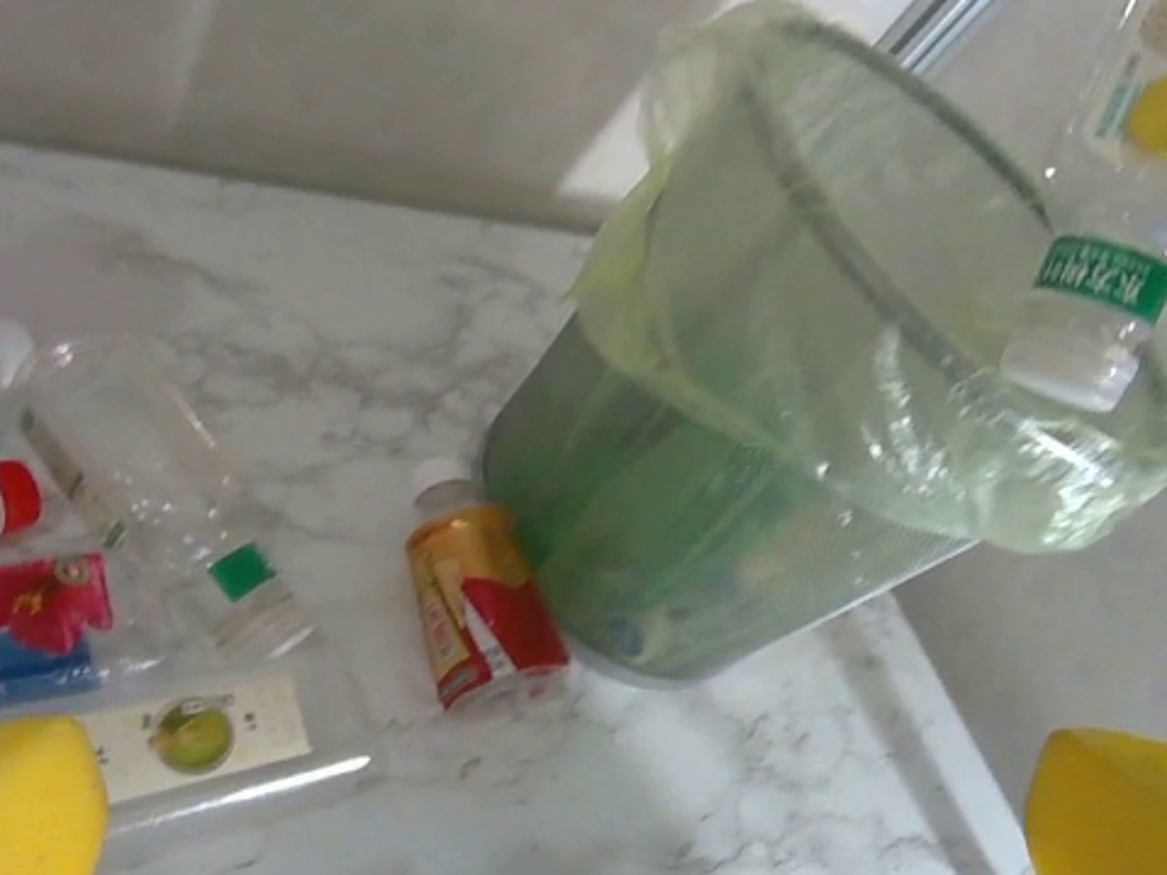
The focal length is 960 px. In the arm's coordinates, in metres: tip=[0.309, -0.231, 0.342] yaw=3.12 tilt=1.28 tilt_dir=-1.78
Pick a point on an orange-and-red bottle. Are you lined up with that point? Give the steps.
Orange-and-red bottle: at (486, 608)
Going straight down, the gripper lands: below the picture
Offset right in the picture ≈ 0.124 m
Offset up in the picture ≈ 0.210 m
Picture right, in the arm's axes = (cos(yaw), sin(yaw)) = (cos(3.12), sin(3.12)) = (-1.000, 0.022)
Picture up, in the arm's axes = (-sin(yaw), cos(yaw)) = (-0.022, -1.000)
Move = offset right × picture right + offset up × picture up = 0.124 × (-1.000, 0.022) + 0.210 × (-0.022, -1.000) = (-0.129, -0.207) m
Goal = tip + move = (0.309, -0.231) + (-0.129, -0.207) = (0.180, -0.438) m
Length of the move = √((-0.129)² + (-0.207)²) = 0.244 m
Lined up (within 0.02 m)? 0.244 ≥ 0.02, so no
